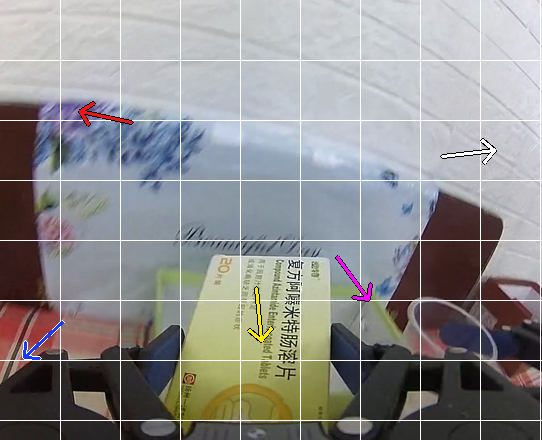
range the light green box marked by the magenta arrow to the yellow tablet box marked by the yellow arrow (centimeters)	33.7
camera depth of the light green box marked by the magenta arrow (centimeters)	42.5
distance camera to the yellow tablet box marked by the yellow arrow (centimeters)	12.3
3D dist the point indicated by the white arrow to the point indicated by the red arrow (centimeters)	55.7
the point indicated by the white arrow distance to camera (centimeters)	43.3
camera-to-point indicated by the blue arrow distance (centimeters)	26.7
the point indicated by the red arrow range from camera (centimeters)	26.8
